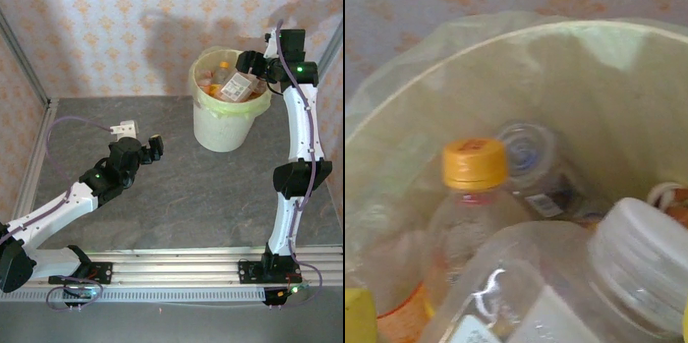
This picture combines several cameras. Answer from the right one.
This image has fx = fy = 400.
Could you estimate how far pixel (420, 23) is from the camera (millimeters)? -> 333 mm
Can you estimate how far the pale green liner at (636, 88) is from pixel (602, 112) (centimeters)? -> 3.4 cm
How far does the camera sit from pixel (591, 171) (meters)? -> 0.306 m
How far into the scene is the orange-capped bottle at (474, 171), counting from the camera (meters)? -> 0.188 m
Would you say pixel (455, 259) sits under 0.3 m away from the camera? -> yes
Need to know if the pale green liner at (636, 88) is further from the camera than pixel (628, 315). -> yes
